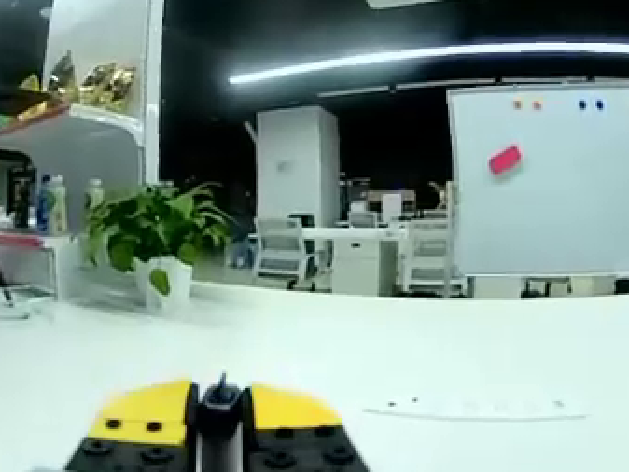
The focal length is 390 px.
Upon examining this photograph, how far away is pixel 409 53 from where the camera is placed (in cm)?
359.3

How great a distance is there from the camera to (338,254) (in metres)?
3.21

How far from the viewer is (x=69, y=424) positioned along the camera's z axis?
1.161ft

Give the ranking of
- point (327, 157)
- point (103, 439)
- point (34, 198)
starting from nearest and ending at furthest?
point (103, 439) < point (34, 198) < point (327, 157)

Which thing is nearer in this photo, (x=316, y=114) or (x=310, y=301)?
(x=310, y=301)

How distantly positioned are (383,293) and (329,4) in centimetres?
238.8

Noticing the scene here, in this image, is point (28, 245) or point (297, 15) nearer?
point (28, 245)

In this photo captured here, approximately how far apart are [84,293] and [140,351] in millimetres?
438

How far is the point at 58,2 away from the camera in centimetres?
130.3

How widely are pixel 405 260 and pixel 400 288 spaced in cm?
29.6

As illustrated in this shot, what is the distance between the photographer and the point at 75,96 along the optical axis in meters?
0.91

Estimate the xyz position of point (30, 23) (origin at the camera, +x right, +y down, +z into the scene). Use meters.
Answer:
(-2.395, -1.858, 2.392)

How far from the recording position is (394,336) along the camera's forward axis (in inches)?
29.14

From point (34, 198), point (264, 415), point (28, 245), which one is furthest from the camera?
point (34, 198)

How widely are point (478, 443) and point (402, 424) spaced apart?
0.323 ft

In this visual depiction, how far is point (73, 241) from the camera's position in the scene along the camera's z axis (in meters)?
0.89

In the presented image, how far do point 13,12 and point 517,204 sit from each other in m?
3.69

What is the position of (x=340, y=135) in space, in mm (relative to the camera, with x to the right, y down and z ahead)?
(421, -1490, 5784)

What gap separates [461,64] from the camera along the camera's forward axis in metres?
4.26

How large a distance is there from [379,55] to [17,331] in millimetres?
3889

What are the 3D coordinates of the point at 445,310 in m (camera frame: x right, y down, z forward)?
(0.320, 0.181, 0.907)

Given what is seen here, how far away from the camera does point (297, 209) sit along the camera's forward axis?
17.801 ft

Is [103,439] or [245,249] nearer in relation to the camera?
[103,439]
